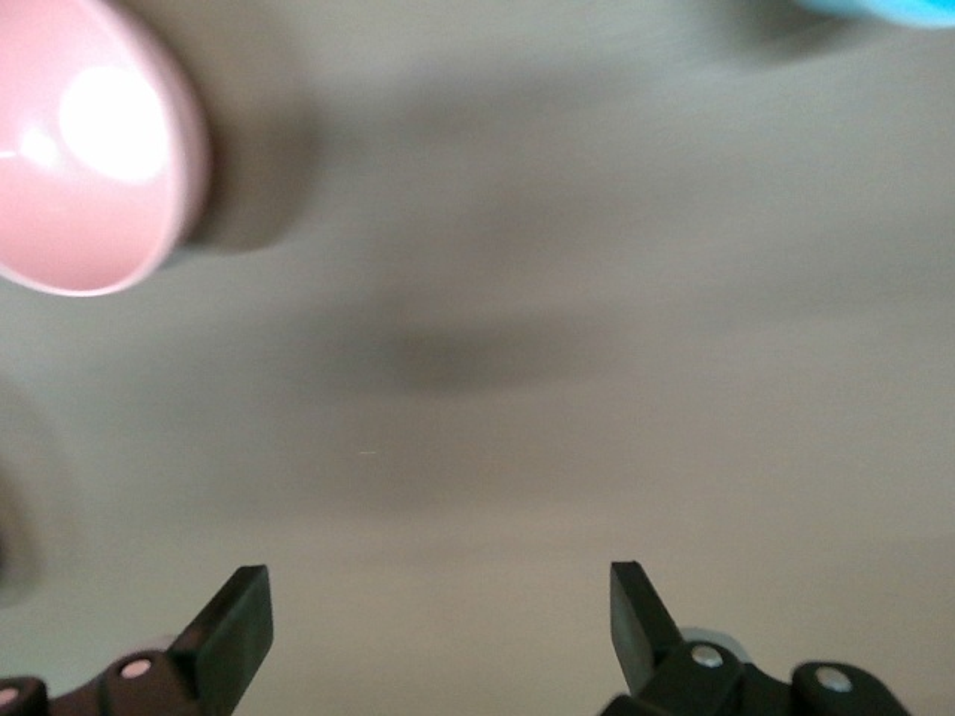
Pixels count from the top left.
### what move, relative to the hand itself, reaches the round pale pink plate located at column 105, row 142
In centimetres, please. No need to be exact.
18 centimetres left, then 15 centimetres up, then 14 centimetres forward

